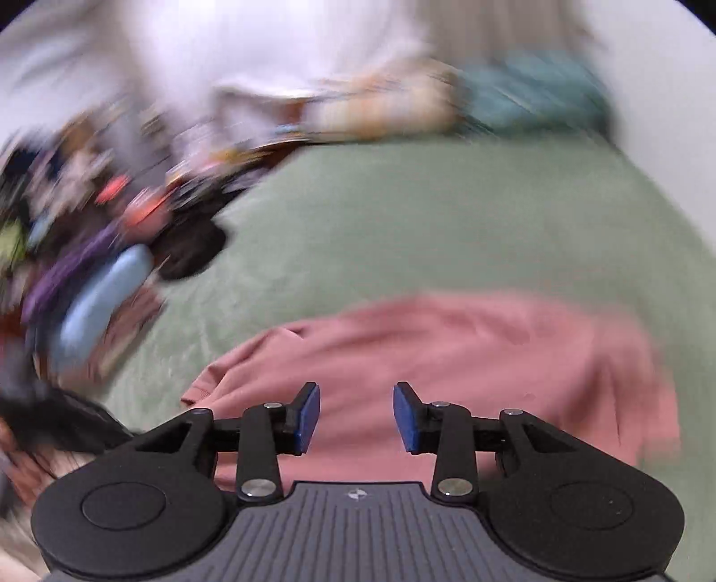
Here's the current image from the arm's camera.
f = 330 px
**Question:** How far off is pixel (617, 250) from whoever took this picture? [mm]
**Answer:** About 466 mm.

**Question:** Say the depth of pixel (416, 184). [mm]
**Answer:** About 818 mm.

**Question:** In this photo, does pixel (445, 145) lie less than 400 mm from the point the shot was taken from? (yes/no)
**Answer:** No.

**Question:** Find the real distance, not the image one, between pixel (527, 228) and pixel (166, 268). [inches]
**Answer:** About 31.0 in.

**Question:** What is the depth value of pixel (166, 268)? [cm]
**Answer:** About 68.9 cm.

